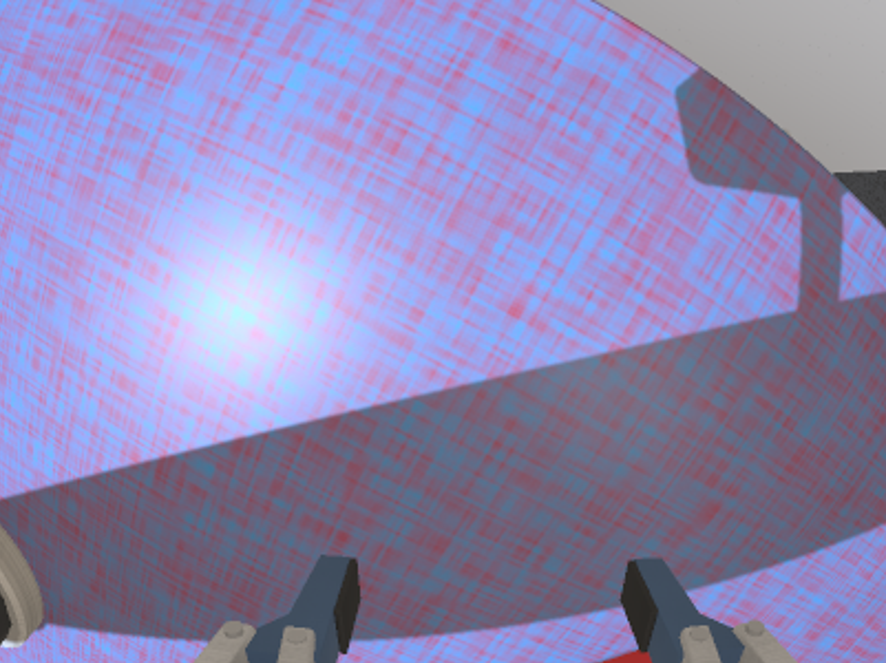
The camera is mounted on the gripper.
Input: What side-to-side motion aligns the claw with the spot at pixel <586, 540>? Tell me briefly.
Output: Probably 0.036 meters to the right.
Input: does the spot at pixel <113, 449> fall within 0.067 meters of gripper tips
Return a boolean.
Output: False
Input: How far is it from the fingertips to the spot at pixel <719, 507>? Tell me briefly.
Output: Approximately 0.094 meters.
